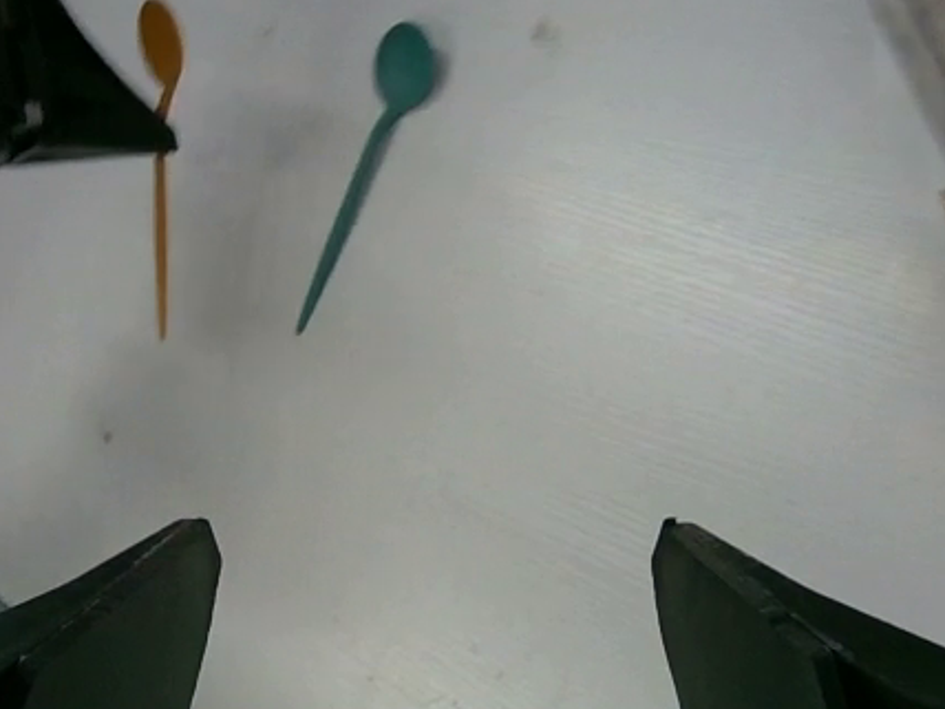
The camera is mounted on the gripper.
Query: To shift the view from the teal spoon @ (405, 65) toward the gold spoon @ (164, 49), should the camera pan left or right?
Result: left
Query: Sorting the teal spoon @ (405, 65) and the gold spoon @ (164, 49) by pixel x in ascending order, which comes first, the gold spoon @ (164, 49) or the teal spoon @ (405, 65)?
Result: the gold spoon
